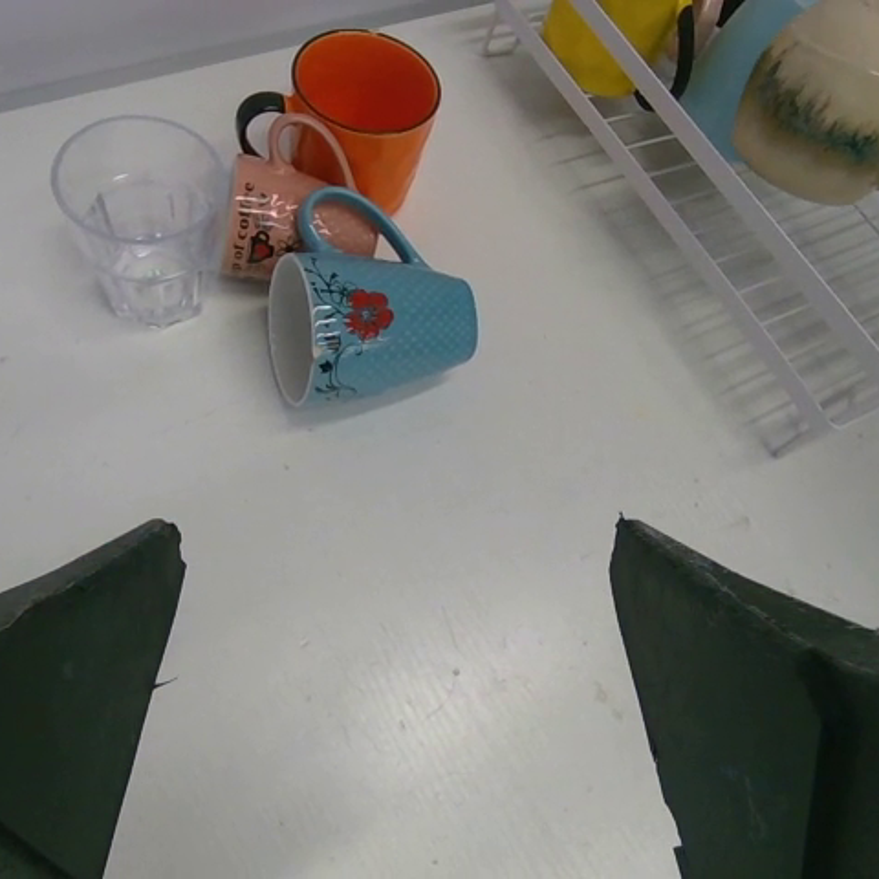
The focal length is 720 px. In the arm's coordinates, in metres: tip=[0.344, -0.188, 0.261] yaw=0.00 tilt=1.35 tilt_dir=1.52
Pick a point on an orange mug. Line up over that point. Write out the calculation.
Orange mug: pixel (358, 81)
Spot straight below the gripper: (304, 691)
Gap right in the image ≈ 0.004 m
Gap up in the image ≈ 0.362 m
Image right, in the arm's axes = (cos(yaw), sin(yaw)) = (cos(0.00), sin(0.00)) = (1.000, 0.000)
Image up, in the arm's axes = (-sin(yaw), cos(yaw)) = (0.000, 1.000)
Move = gap right * image right + gap up * image up = 0.004 * (1.000, 0.000) + 0.362 * (0.000, 1.000) = (0.004, 0.362) m
Goal = tip + move = (0.344, -0.188) + (0.004, 0.362) = (0.348, 0.174) m
Length of the move = sqrt(0.004^2 + 0.362^2) = 0.362 m
Already lined up (within 0.02 m)? 0.362 >= 0.02, so no
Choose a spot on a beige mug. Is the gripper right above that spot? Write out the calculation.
Beige mug: pixel (270, 193)
Spot straight below the gripper: (304, 691)
Gap right in the image ≈ -0.042 m
Gap up in the image ≈ 0.251 m
Image right, in the arm's axes = (cos(yaw), sin(yaw)) = (cos(0.00), sin(0.00)) = (1.000, 0.000)
Image up, in the arm's axes = (-sin(yaw), cos(yaw)) = (0.000, 1.000)
Move = gap right * image right + gap up * image up = -0.042 * (1.000, 0.000) + 0.251 * (0.000, 1.000) = (-0.042, 0.251) m
Goal = tip + move = (0.344, -0.188) + (-0.042, 0.251) = (0.302, 0.063) m
Length of the move = sqrt((-0.042)^2 + 0.251^2) = 0.254 m
Lined up (within 0.02 m)? 0.254 >= 0.02, so no
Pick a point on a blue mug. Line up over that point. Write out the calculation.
Blue mug: pixel (358, 325)
Spot straight below the gripper: (304, 691)
Gap right in the image ≈ 0.009 m
Gap up in the image ≈ 0.165 m
Image right, in the arm's axes = (cos(yaw), sin(yaw)) = (cos(0.00), sin(0.00)) = (1.000, 0.000)
Image up, in the arm's axes = (-sin(yaw), cos(yaw)) = (0.000, 1.000)
Move = gap right * image right + gap up * image up = 0.009 * (1.000, 0.000) + 0.165 * (0.000, 1.000) = (0.009, 0.165) m
Goal = tip + move = (0.344, -0.188) + (0.009, 0.165) = (0.353, -0.023) m
Length of the move = sqrt(0.009^2 + 0.165^2) = 0.165 m
Already lined up (within 0.02 m)? 0.165 >= 0.02, so no
